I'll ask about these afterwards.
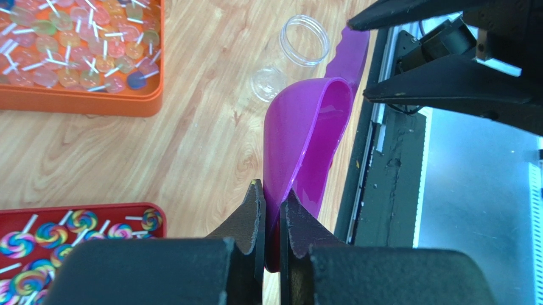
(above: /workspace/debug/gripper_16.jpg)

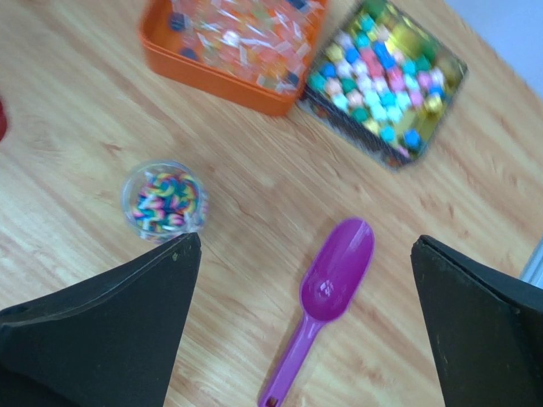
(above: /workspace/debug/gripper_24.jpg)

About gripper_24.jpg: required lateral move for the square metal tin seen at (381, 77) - right
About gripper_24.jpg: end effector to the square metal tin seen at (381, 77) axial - 14.2 in
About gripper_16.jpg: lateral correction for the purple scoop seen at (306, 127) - right
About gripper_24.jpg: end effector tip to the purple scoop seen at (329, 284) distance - 10.4 in
